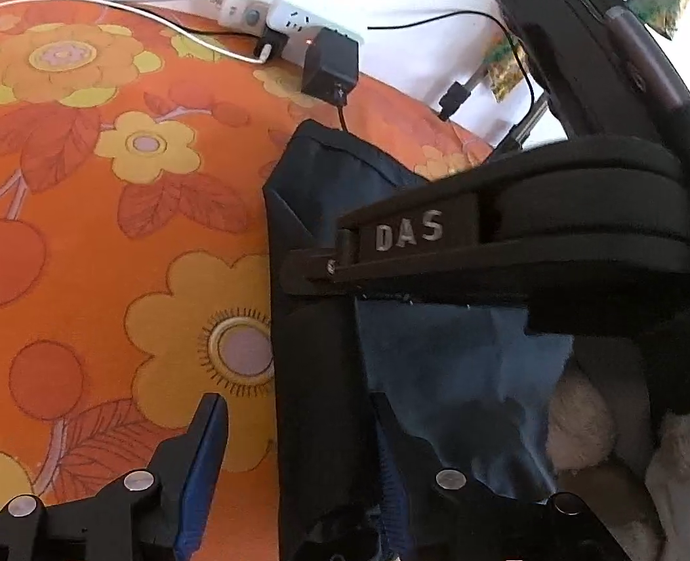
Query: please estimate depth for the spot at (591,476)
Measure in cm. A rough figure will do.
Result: 8 cm from the camera.
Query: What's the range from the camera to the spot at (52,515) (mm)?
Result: 54 mm, roughly.
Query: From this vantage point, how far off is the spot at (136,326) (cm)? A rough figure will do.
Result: I'd say 15 cm.
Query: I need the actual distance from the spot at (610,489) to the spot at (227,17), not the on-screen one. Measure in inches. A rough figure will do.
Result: About 18 in apart.
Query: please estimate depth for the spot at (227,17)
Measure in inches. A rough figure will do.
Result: The camera is 13 in from the spot at (227,17).
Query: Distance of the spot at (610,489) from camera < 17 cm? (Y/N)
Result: Y
